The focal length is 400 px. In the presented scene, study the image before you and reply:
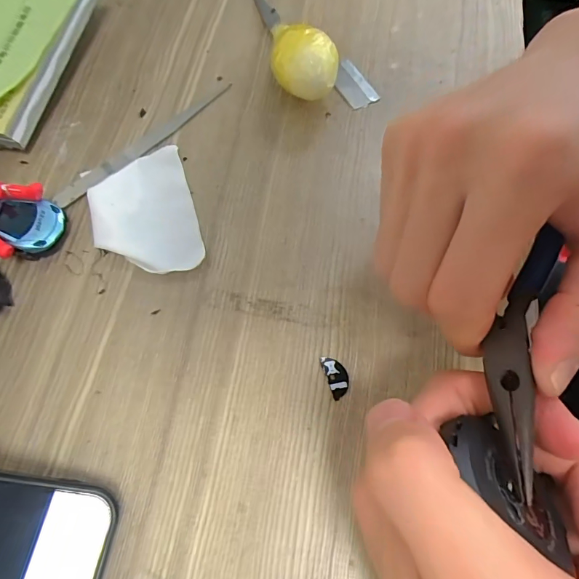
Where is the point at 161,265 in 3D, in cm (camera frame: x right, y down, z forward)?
(-6.5, -1.2, 20.5)

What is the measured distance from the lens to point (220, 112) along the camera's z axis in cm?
24.9

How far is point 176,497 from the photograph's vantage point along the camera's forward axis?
0.553ft

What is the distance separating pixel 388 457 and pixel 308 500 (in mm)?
88

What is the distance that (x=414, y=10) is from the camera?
0.916 ft

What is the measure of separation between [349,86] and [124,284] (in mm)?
181

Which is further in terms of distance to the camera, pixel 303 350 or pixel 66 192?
pixel 66 192

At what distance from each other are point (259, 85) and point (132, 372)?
18.9cm

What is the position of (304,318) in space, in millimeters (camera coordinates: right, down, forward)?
(7, 14, 197)

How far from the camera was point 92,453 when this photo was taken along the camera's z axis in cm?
17.6

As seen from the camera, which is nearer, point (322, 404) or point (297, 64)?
point (322, 404)

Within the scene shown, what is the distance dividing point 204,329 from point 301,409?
2.37 inches

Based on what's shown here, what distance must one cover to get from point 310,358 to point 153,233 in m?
0.104

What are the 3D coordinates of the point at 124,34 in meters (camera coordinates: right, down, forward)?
(-0.114, -0.177, 0.279)

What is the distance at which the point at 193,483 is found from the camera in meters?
0.171

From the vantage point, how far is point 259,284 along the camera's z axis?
205 mm

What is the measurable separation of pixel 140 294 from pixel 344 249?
107 mm

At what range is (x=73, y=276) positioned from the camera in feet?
0.686

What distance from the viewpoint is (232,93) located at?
0.834 ft

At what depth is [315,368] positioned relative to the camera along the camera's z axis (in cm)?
18.8

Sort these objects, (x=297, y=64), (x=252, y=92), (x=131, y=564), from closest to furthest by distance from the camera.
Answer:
(x=131, y=564) → (x=297, y=64) → (x=252, y=92)

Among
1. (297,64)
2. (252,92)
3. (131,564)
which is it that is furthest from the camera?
(252,92)

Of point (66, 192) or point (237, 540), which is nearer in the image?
point (237, 540)
